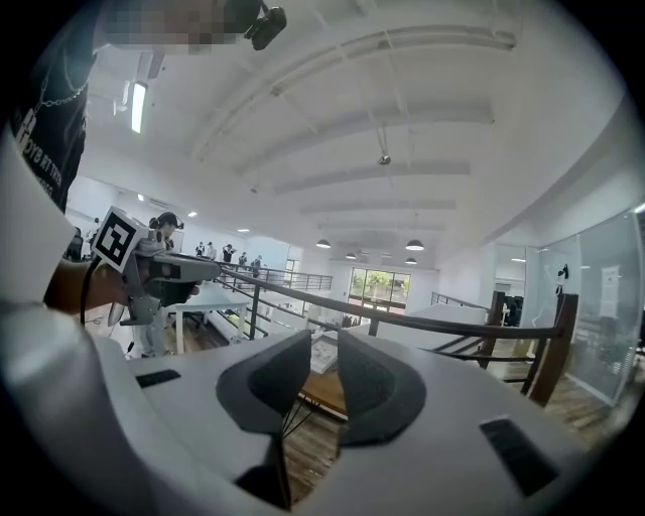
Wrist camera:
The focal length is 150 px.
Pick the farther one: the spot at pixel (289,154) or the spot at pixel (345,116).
The spot at pixel (289,154)
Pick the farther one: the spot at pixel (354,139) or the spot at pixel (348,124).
The spot at pixel (354,139)
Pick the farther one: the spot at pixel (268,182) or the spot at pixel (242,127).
The spot at pixel (268,182)
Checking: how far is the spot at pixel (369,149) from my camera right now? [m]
2.83 m
